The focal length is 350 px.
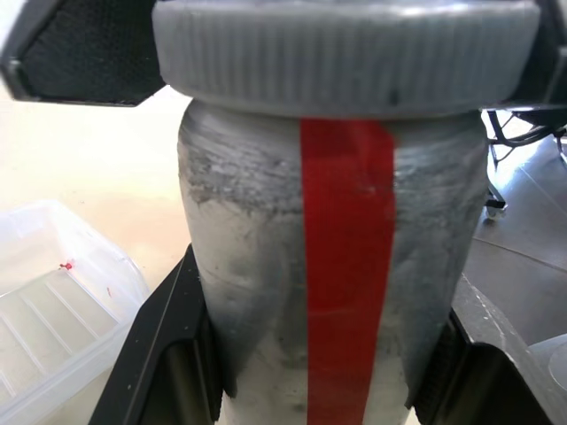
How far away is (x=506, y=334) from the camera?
0.191ft

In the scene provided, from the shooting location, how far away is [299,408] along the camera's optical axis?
0.206 ft

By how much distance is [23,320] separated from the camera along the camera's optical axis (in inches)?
7.53

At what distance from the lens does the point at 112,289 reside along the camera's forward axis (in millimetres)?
211

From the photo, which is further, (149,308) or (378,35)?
(149,308)

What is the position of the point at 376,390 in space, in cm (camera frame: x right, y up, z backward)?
(1.6, -3.1, -6.1)

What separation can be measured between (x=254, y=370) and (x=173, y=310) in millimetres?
18

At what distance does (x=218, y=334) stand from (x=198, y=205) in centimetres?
2.4

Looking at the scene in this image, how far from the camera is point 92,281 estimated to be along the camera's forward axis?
0.711 ft

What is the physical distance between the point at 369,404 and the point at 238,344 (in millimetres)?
26

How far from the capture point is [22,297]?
0.204m

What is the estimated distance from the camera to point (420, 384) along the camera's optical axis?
2.61 inches

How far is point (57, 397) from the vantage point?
14.8 centimetres

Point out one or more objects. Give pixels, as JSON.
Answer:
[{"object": "transparent box", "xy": [53, 331]}]

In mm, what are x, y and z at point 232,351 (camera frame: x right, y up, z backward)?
(-9, -25, -62)
